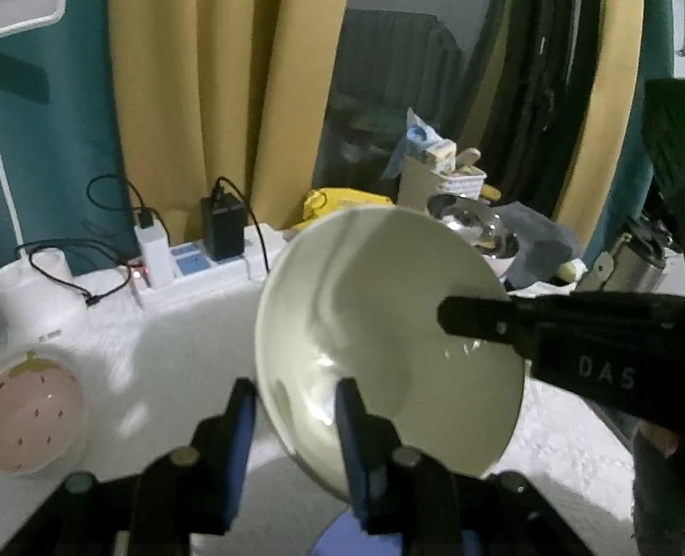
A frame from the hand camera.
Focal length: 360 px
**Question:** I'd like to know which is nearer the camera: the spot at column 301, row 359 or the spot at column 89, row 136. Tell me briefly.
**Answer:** The spot at column 301, row 359.

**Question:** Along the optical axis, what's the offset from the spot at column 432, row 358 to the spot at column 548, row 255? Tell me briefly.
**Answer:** Around 29.1 centimeters deeper.

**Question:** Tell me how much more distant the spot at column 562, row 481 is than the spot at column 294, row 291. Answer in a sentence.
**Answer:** It's 9.3 centimeters farther away.

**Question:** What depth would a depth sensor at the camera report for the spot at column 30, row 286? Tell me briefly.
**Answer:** Roughly 25.0 centimeters from the viewpoint.

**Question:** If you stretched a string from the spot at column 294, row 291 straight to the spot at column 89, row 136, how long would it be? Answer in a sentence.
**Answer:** The distance is about 34.1 centimeters.

